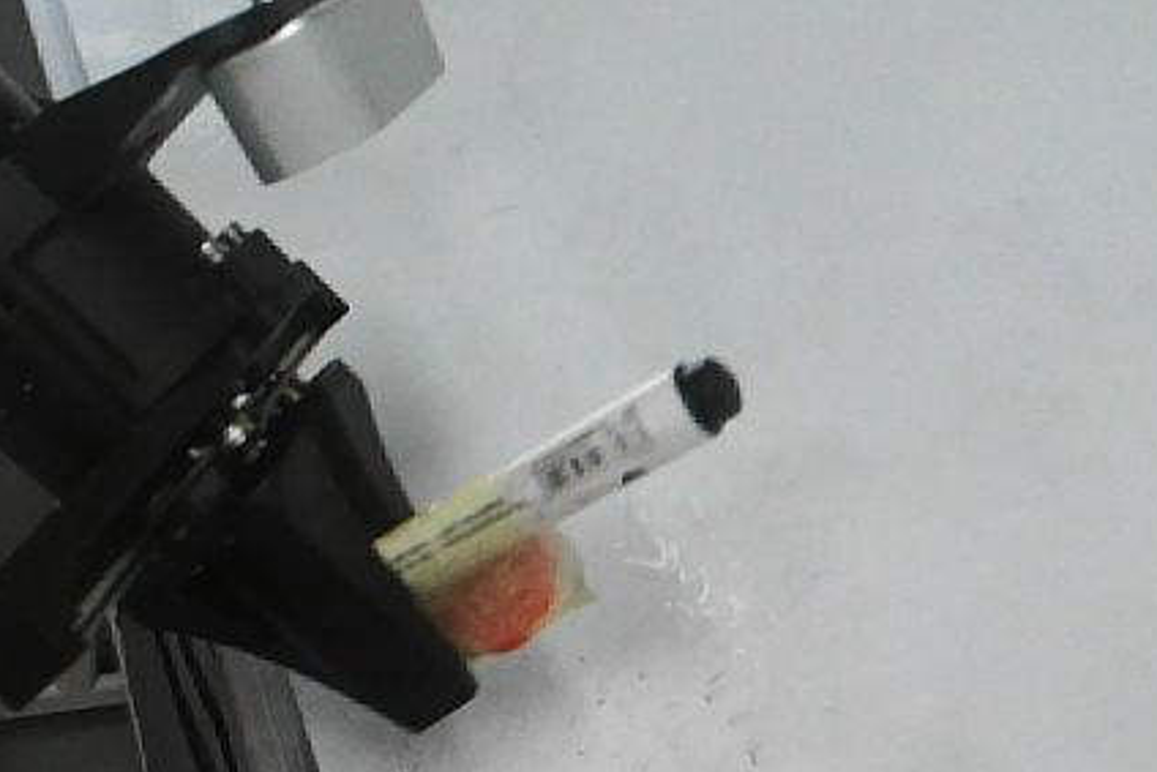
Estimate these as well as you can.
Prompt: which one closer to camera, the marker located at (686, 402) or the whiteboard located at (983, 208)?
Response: The marker sits closer.

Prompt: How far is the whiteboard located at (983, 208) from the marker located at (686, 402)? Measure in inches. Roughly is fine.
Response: About 5 inches, straight-line.

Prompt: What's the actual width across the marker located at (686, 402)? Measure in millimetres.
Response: About 16 millimetres.

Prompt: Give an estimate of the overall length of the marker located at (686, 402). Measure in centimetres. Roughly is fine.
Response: About 8 centimetres.

